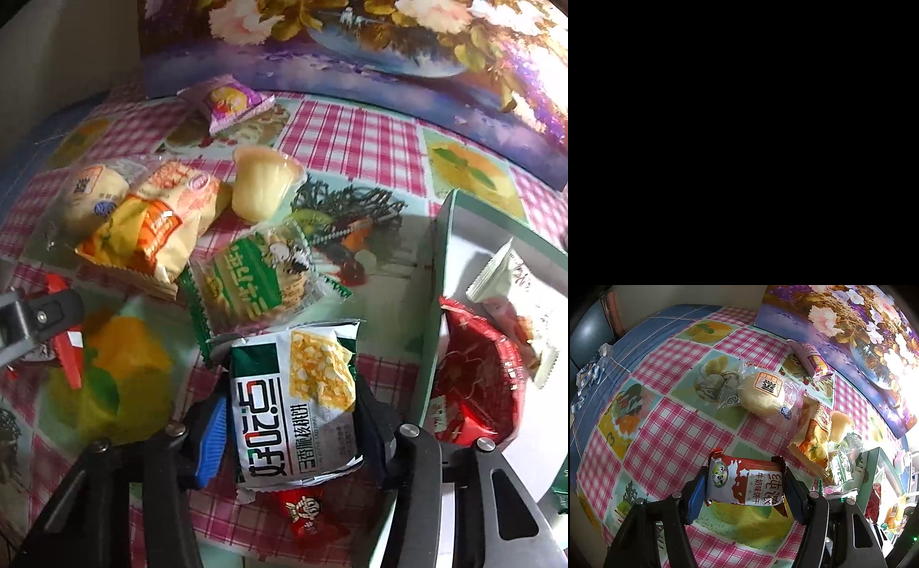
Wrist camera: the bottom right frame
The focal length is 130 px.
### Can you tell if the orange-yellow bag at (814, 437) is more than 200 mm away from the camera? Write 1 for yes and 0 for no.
0

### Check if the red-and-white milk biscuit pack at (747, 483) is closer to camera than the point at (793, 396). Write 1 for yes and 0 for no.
1

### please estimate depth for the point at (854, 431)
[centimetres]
Looks like 19.3 cm.

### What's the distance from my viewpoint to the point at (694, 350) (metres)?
About 0.205 m from the camera.

